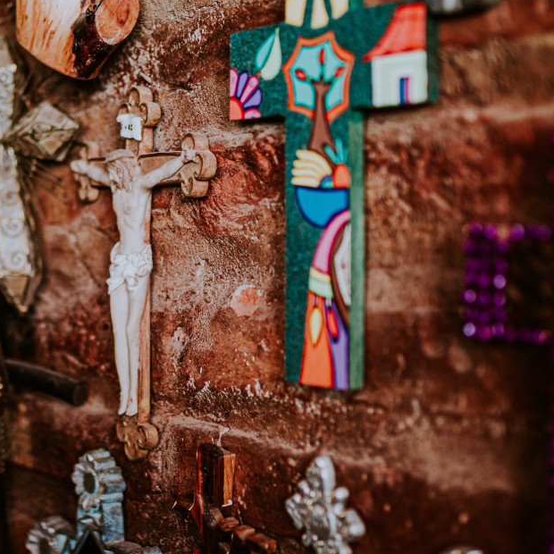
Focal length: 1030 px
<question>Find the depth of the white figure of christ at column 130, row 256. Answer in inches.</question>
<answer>21.2</answer>
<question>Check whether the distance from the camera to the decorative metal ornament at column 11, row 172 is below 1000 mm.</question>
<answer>Yes.</answer>
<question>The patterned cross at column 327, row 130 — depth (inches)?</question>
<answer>17.9</answer>
